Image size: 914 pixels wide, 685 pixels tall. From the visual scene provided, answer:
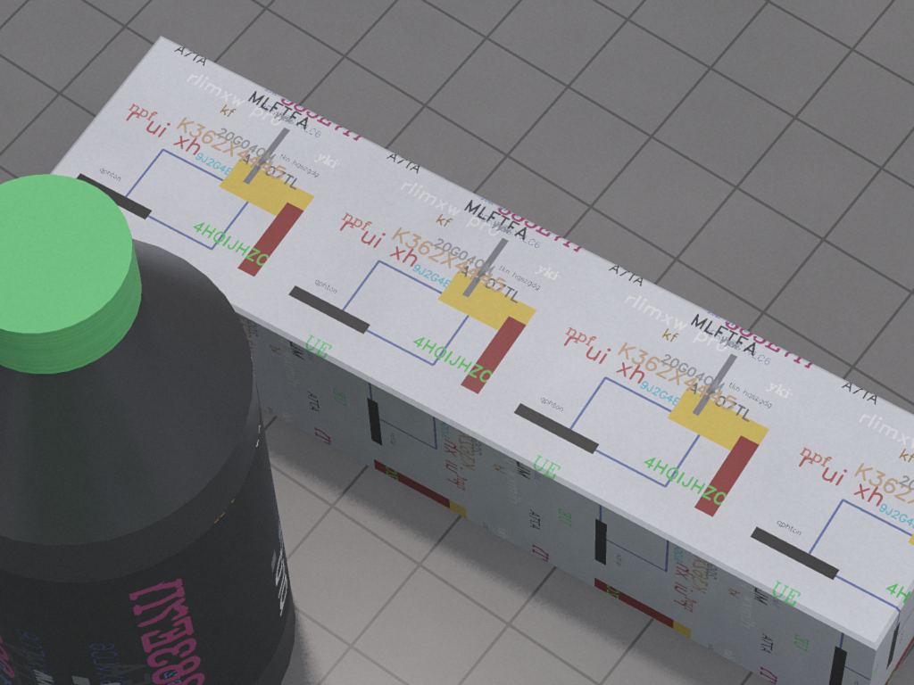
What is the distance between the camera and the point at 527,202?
687 mm

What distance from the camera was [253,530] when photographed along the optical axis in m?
0.57

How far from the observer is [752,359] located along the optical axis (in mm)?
622

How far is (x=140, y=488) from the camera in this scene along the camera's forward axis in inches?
21.13

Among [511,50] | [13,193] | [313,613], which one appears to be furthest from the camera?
[511,50]

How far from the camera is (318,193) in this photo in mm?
644

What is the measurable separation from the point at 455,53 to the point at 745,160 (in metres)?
0.07

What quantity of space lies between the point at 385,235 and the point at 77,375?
0.13 meters

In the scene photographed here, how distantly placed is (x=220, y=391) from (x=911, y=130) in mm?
209

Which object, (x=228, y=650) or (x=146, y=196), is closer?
(x=228, y=650)

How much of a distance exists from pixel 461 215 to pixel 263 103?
0.160 ft

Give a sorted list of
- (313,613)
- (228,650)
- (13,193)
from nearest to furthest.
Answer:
1. (13,193)
2. (228,650)
3. (313,613)

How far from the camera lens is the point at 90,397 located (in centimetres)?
52.7

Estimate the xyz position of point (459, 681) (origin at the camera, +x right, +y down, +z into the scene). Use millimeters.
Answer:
(0, 66, 631)

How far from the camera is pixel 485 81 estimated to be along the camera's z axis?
0.70 metres

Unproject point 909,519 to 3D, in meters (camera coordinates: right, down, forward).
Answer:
(0.085, 0.033, 0.603)

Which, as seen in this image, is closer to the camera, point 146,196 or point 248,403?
point 248,403

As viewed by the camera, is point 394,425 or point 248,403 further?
point 394,425

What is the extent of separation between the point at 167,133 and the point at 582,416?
10.6cm

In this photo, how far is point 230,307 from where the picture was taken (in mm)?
560

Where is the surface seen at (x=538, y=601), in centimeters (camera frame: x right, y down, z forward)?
(1.6, 5.1, 64.0)

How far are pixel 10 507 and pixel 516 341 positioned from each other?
12.6 cm

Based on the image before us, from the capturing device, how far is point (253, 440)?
56.0cm
